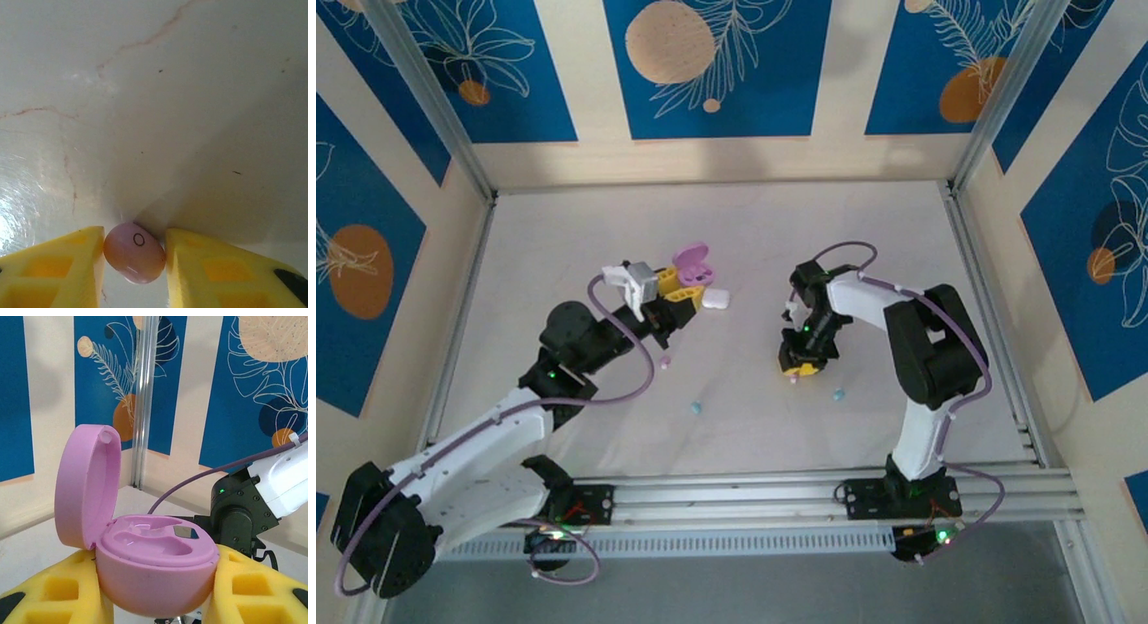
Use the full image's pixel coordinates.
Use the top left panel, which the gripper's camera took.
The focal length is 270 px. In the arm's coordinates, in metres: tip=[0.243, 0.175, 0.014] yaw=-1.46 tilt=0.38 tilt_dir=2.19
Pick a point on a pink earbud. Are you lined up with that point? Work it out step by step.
Pink earbud: pixel (134, 253)
Where the gripper would land: (135, 238)
Error right in the image ≈ 0.002 m
Error up in the image ≈ 0.002 m
Image right, in the arm's axes = (cos(yaw), sin(yaw)) = (cos(-1.46), sin(-1.46)) = (0.111, -0.994)
Image up, in the arm's axes = (-sin(yaw), cos(yaw)) = (0.994, 0.111)
Move = error right * image right + error up * image up = 0.002 * (0.111, -0.994) + 0.002 * (0.994, 0.111) = (0.002, -0.002) m
New position = tip + move = (0.243, 0.175) + (0.002, -0.002) = (0.245, 0.173) m
Length of the move = sqrt(0.002^2 + (-0.002)^2) = 0.003 m
Lined up (within 0.02 m)? 0.003 < 0.02, so yes
